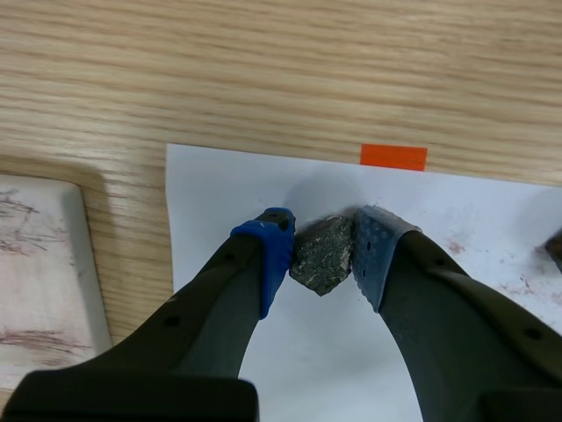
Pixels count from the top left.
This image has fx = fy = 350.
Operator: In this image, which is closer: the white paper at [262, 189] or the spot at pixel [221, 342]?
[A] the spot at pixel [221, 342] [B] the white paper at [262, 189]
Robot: [A] the spot at pixel [221, 342]
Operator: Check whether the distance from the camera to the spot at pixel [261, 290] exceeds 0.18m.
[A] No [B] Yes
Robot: [A] No
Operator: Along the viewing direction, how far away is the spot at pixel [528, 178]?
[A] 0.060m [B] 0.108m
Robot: [B] 0.108m
